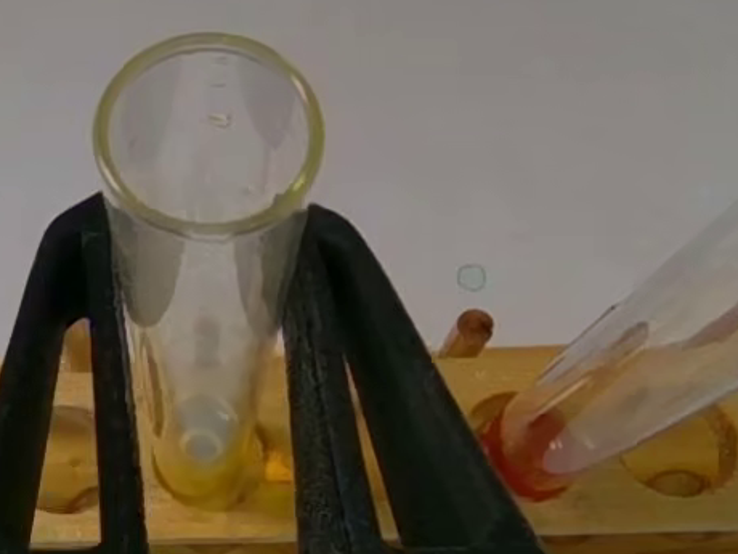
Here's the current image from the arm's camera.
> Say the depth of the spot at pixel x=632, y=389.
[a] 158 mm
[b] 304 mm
a
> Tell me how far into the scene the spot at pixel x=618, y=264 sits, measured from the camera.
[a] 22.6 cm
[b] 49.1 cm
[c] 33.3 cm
c
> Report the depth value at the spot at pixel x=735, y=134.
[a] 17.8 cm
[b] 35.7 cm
b
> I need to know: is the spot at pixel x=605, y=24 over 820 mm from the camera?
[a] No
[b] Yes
a
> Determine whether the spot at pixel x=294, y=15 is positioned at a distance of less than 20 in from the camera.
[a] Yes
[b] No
a
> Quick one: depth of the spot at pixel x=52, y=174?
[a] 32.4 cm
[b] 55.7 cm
a
